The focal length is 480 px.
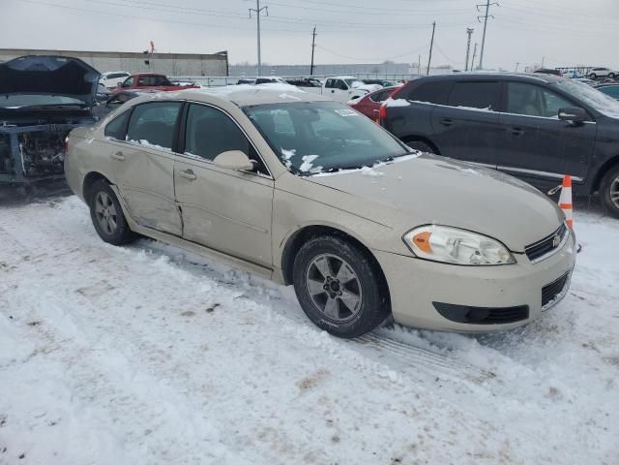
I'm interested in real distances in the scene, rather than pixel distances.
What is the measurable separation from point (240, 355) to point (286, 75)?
5829 centimetres

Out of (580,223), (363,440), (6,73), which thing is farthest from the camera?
(6,73)

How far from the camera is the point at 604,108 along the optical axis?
19.9 feet

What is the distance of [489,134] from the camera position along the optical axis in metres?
6.55

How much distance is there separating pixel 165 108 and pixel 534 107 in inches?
184

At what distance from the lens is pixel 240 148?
364cm

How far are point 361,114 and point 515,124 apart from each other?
2.86 metres

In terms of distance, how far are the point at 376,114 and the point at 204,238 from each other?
33.9ft

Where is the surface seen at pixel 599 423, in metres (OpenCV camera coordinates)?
(1.48, 0.98, 2.46)

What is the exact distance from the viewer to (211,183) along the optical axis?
3.74m

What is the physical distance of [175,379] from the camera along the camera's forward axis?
9.20 feet

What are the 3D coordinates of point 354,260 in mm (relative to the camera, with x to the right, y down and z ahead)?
(277, 170, 2969)

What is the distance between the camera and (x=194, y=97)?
161 inches

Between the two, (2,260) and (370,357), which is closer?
(370,357)

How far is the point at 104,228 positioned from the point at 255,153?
90.7 inches

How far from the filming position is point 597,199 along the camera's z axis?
22.4 feet

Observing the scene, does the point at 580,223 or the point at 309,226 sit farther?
the point at 580,223

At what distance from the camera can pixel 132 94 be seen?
50.8 ft

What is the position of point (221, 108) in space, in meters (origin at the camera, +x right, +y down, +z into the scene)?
(-0.70, -0.99, 3.84)

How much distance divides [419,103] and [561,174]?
226cm

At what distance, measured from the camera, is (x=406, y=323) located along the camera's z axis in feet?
9.66

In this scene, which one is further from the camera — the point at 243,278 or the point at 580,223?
the point at 580,223

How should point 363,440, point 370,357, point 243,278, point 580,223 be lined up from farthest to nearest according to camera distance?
point 580,223 → point 243,278 → point 370,357 → point 363,440
